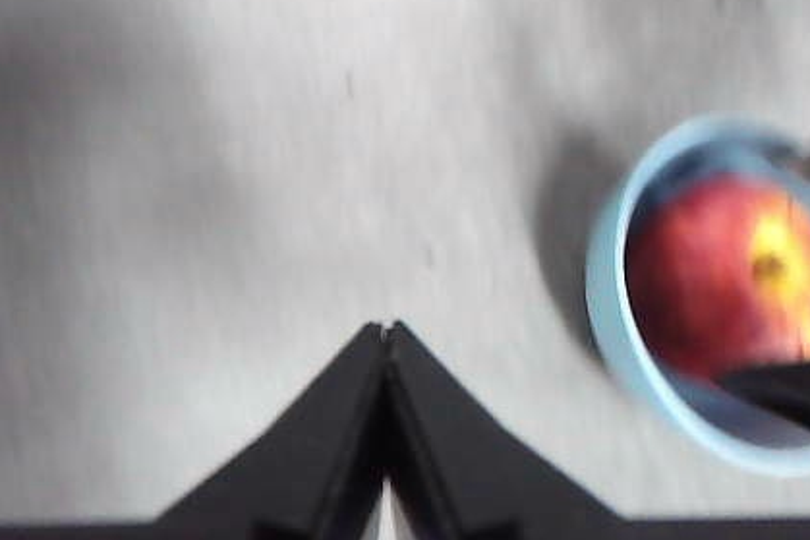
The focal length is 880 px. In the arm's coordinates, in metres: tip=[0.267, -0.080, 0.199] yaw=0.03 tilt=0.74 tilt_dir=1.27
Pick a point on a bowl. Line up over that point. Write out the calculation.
Bowl: at (615, 291)
Spot straight below the gripper: (225, 441)
Error right in the picture: about 0.122 m
Error up in the picture: about 0.047 m
Picture right, in the arm's axes = (cos(yaw), sin(yaw)) = (cos(0.03), sin(0.03)) = (1.000, 0.030)
Picture up, in the arm's axes = (-sin(yaw), cos(yaw)) = (-0.030, 1.000)
Move = error right * picture right + error up * picture up = 0.122 * (1.000, 0.030) + 0.047 * (-0.030, 1.000) = (0.121, 0.051) m
New position = tip + move = (0.267, -0.080) + (0.121, 0.051) = (0.388, -0.029) m
Distance to move = sqrt(0.121^2 + 0.051^2) = 0.131 m
Already lined up (within 0.02 m)? 0.131 >= 0.02, so no
